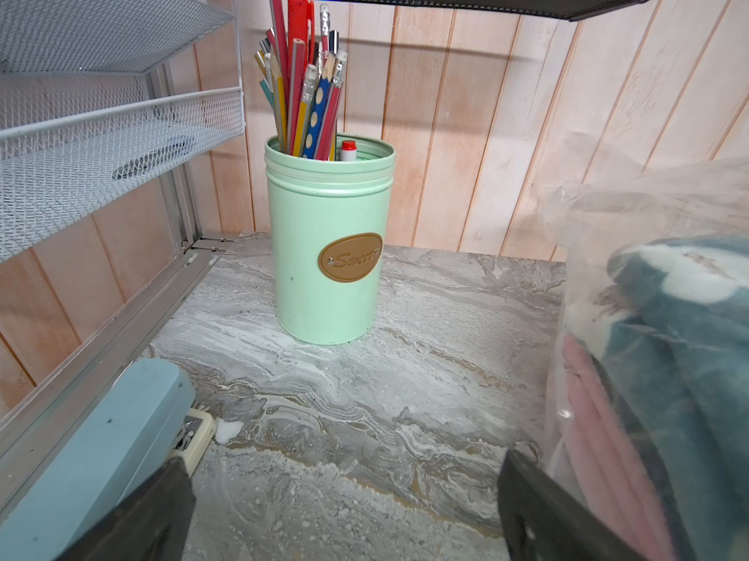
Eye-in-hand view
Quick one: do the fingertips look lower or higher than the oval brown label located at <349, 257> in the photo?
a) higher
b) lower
b)

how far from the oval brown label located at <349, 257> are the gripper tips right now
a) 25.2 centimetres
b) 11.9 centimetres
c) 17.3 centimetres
c)

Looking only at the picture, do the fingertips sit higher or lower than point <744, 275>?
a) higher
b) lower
b)

